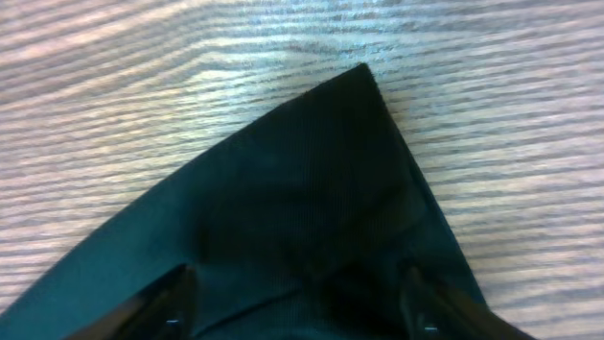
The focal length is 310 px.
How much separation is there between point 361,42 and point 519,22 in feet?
0.15

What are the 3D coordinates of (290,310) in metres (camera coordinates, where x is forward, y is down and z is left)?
(0.107, 0.049, 0.004)

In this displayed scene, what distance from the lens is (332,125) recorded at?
9.6 centimetres

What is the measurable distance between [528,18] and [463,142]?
0.04 metres

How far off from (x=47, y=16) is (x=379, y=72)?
0.12m

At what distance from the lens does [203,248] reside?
10.7 cm

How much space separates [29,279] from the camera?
0.408ft

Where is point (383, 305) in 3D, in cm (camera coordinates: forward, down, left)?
(10.3, 4.5, -2.7)

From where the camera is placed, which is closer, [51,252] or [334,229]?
[334,229]

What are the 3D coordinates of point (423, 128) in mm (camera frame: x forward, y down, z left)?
(99, -13, -39)

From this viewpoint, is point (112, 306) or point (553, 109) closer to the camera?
point (553, 109)

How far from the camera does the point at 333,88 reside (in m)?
0.10

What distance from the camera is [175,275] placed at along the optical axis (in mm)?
82

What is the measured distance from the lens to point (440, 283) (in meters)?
0.08

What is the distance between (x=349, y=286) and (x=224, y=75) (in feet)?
0.27

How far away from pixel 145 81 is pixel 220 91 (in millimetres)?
27

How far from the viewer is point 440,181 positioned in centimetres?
10.1

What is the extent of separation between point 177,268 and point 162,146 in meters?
0.04

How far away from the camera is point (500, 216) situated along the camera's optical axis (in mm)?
101

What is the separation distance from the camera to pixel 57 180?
11.6cm

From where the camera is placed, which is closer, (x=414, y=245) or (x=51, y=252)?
(x=414, y=245)
